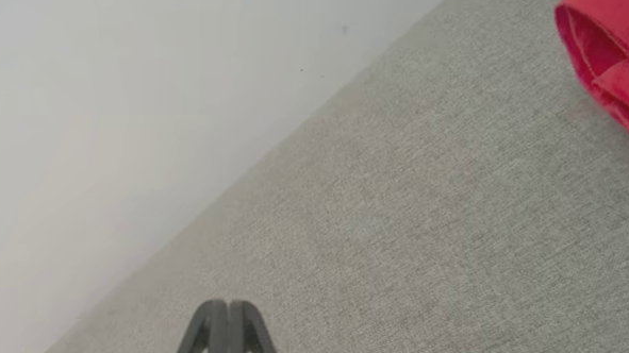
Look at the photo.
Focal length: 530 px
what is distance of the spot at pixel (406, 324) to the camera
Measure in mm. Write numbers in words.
Two hundred twenty-six millimetres.

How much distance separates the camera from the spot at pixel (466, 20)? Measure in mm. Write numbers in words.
Three hundred fifty-six millimetres.

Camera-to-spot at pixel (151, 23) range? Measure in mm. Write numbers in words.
Five hundred eighty-six millimetres.

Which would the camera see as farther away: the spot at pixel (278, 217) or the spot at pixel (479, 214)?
The spot at pixel (278, 217).

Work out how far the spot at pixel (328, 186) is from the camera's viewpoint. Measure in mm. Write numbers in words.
Three hundred twenty-nine millimetres.

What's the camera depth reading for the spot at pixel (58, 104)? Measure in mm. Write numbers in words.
Five hundred ninety-six millimetres.

